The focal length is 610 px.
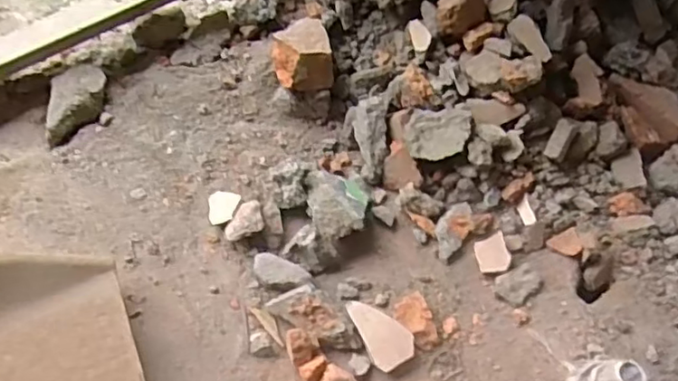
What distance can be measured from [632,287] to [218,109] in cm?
45.1

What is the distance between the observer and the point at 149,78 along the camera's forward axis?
0.663 m

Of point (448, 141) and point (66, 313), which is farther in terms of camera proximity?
point (448, 141)

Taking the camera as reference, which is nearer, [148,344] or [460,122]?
[148,344]

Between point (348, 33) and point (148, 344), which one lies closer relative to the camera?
point (148, 344)

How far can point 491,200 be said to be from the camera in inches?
24.28

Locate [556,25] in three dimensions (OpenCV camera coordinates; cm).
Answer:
(22.6, -17.1, 64.2)

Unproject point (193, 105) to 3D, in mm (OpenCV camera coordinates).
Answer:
(-157, -92, 659)

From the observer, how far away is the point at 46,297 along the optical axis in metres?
0.505

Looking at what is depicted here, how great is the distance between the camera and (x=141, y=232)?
58.3 centimetres

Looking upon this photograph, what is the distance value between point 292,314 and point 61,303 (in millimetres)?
196

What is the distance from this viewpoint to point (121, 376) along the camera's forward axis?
47.9 centimetres

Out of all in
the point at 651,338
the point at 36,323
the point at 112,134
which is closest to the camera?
the point at 36,323

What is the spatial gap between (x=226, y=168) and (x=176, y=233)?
0.286 ft

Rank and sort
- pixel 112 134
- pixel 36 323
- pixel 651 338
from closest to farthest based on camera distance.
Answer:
pixel 36 323 < pixel 651 338 < pixel 112 134

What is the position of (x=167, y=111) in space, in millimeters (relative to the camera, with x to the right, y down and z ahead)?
(-184, -84, 652)

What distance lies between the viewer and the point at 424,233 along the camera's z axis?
60.5 cm

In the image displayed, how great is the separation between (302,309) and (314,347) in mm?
34

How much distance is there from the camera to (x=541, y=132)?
2.000ft

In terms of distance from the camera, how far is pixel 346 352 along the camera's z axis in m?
0.547

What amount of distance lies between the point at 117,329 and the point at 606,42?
1.918 feet

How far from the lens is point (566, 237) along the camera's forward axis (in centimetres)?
58.4

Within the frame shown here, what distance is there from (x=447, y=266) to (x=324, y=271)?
12.0cm
